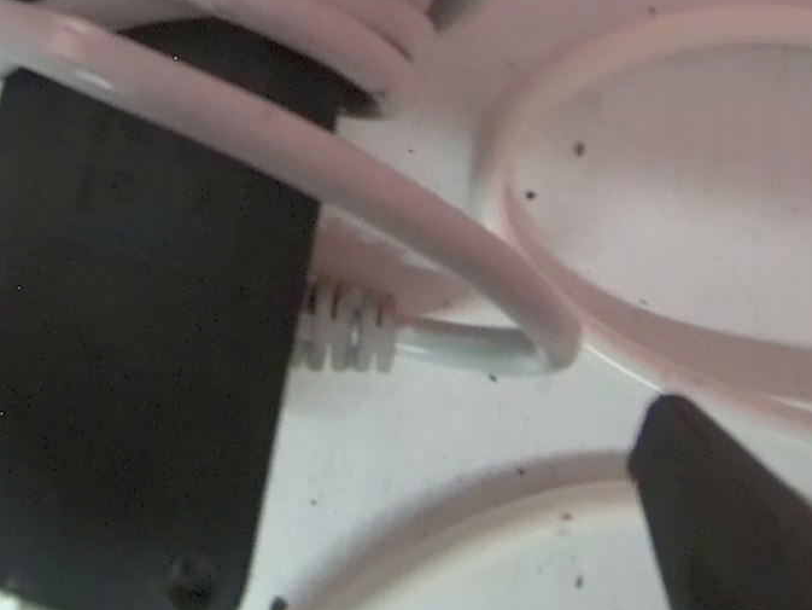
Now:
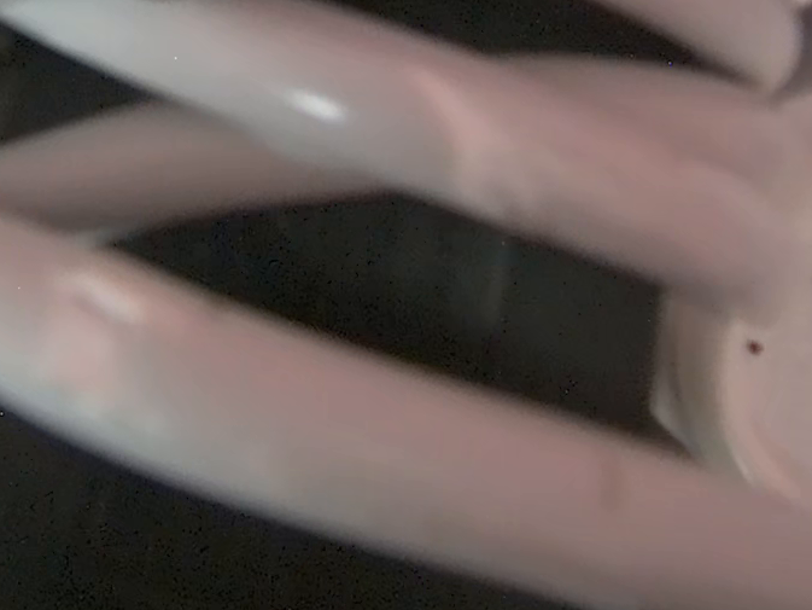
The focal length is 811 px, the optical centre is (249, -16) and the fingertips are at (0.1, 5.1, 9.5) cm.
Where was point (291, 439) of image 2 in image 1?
[143, 85]
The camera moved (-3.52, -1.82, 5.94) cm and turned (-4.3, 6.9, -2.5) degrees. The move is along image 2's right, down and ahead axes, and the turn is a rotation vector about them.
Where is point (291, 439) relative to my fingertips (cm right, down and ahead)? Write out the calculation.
Match in image 1: (143, 85)
Lens distortion: small
With the camera's turn undone = (143, 85) rotated by (4.3, -6.9, 2.5) degrees = (39, 18)
Shift in y = 18 - 439 = -421 px
Pixels from centre = 18 - (-16) = 34 px
Depth = (focal length * move down - pixels from centre * move ahead) / shift = (811 * (-1.82) - 34 * 5.94) / (-421) = (-1476.02 - 201.96) / (-421) = -1677.98 / (-421) = 4.0 cm
Right of the camera = (x - centre x) * depth / focal length = (291 - 249) * 4.0 / 811 = 0.2 cm
Down from the camera = (y - centre y) * depth / focal length = (439 - (-16)) * 4.0 / 811 = 2.2 cm
Offset = (right, down, depth) - fingertips = (0.2, 2.2, 4.0) - (0.1, 5.1, 9.5) = (0.1, -2.9, -5.5) cm
Between the fingers? no
